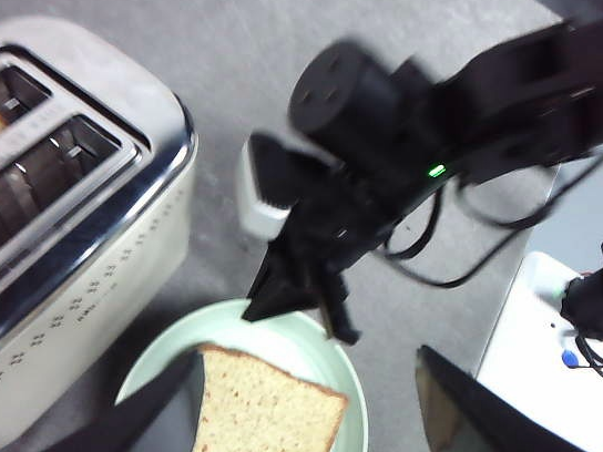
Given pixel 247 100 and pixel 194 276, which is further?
pixel 247 100

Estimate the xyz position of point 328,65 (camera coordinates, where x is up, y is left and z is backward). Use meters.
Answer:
(0.081, -0.014, -0.257)

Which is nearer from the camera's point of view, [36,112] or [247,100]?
[36,112]

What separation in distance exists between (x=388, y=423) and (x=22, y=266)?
0.33 m

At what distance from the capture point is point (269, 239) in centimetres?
32.3

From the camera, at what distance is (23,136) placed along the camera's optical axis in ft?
0.97

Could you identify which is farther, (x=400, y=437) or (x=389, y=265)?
(x=389, y=265)

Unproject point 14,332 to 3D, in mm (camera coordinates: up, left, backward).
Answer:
(-54, 143, -254)

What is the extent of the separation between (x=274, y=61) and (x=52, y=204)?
16.09 inches

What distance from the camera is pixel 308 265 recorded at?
0.32 meters

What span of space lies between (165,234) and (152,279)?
0.06 m

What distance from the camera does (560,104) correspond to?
0.771 feet

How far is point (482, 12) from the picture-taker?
0.78 m

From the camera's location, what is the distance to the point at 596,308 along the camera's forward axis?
1.675 ft

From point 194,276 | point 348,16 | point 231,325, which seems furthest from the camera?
point 348,16

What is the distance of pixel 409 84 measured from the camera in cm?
26.0

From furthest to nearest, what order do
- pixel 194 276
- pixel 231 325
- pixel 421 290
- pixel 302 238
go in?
pixel 421 290 → pixel 194 276 → pixel 231 325 → pixel 302 238

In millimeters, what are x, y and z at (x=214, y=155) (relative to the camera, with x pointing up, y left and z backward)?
(75, 93, -543)

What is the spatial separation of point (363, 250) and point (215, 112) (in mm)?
317

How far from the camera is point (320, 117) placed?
0.25 metres

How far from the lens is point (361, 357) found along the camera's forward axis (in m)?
0.47

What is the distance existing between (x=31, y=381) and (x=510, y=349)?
1.419ft

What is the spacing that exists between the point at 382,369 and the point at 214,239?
0.673 feet
